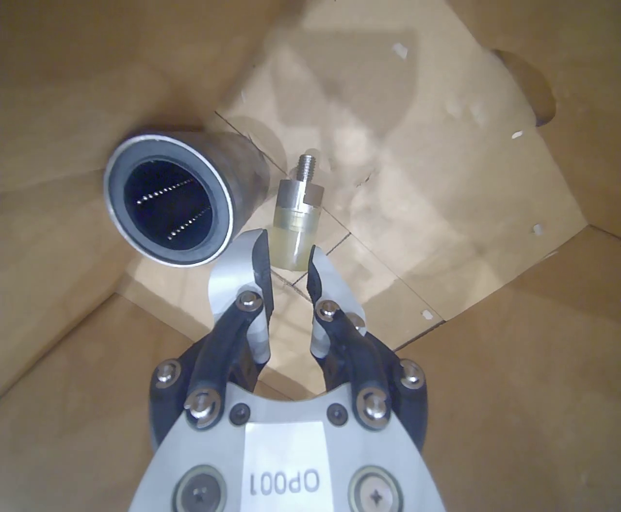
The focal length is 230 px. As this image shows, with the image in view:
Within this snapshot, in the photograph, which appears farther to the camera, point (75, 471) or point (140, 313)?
point (140, 313)

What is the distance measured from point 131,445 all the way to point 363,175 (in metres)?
0.226

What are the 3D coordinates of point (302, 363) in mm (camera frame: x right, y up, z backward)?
(8, -107, -222)

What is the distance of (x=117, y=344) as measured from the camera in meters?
0.173

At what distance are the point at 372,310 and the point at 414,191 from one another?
9.6 cm

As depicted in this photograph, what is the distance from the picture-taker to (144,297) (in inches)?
7.76

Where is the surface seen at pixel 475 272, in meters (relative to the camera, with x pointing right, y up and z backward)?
(0.129, -0.014, -0.161)

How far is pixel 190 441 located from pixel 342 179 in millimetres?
137

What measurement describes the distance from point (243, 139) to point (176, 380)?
0.399 ft

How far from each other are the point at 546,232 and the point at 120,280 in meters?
0.318

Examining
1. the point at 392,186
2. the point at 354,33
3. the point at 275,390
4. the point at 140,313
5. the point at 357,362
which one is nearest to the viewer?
the point at 357,362

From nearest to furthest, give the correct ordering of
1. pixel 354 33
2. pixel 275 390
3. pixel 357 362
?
pixel 357 362 → pixel 354 33 → pixel 275 390

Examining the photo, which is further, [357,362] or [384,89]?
[384,89]

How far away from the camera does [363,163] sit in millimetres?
135

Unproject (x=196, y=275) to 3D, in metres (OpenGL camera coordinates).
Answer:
(-0.079, -0.018, -0.183)

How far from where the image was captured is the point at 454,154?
0.426 feet

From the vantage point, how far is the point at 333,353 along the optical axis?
0.084 m

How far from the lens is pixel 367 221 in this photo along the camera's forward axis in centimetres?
15.1

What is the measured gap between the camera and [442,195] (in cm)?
14.0

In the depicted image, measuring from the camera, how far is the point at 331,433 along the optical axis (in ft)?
0.200

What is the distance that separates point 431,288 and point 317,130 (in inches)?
5.39

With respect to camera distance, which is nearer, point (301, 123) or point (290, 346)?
point (301, 123)

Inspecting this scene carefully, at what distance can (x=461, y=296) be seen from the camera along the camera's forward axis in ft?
0.559
